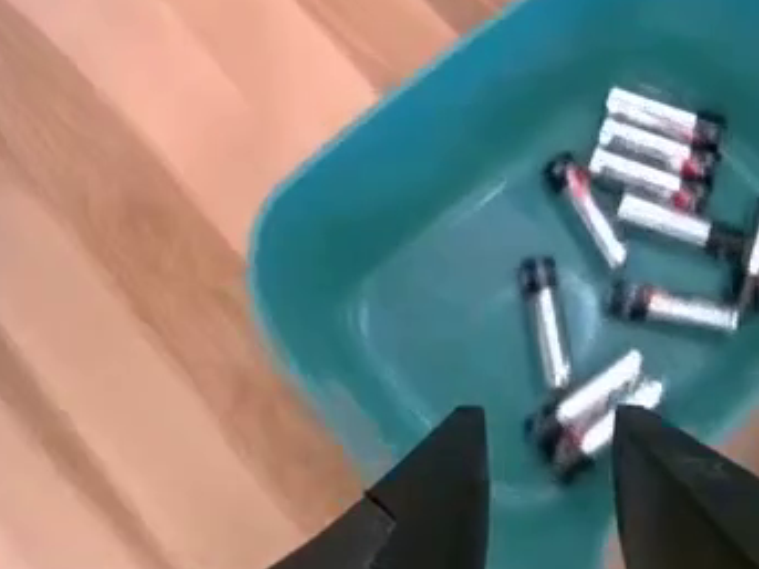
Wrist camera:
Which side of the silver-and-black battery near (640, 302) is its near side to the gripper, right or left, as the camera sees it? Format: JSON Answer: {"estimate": "left"}
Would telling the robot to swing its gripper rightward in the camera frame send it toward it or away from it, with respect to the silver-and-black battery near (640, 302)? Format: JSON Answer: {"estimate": "toward it"}
